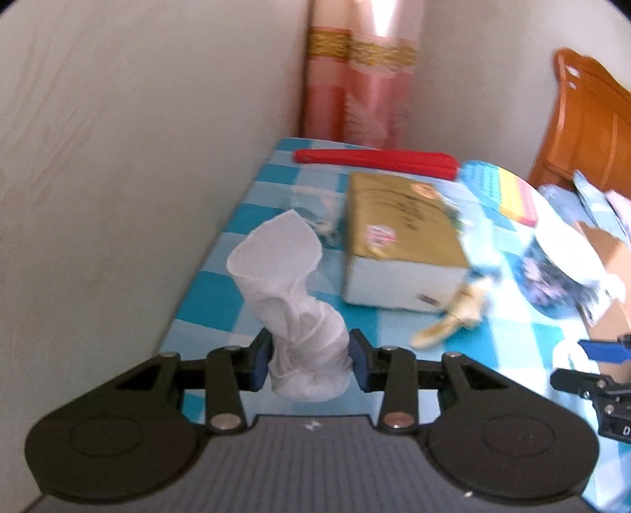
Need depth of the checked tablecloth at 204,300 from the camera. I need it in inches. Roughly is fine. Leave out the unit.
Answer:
9
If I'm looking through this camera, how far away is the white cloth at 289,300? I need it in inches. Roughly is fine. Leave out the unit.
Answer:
4
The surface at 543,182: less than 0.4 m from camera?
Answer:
no
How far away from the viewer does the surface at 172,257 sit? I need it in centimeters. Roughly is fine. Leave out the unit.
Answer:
21
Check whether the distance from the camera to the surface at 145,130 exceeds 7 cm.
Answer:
yes
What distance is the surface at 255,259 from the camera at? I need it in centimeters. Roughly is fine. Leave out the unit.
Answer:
11
